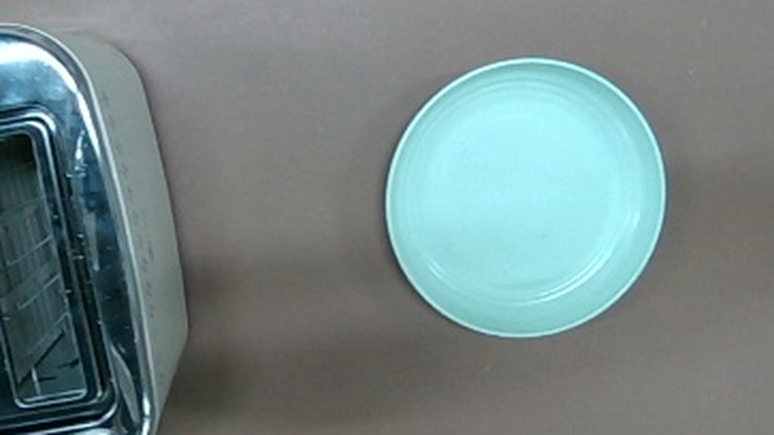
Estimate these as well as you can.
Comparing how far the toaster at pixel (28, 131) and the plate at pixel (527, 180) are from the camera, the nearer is the toaster.
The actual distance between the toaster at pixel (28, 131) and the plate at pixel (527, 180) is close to 0.35 m.
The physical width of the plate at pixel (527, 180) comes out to 0.20 m.
